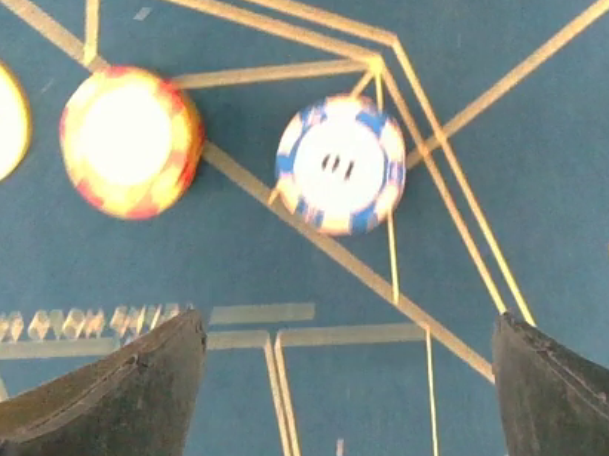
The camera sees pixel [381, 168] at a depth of 18.2cm.
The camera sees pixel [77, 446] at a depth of 8.4cm.
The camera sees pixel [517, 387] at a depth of 12.1cm.
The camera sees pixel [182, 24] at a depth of 19.3cm.
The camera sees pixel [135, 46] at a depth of 19.7cm.
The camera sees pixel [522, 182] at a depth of 19.2cm.
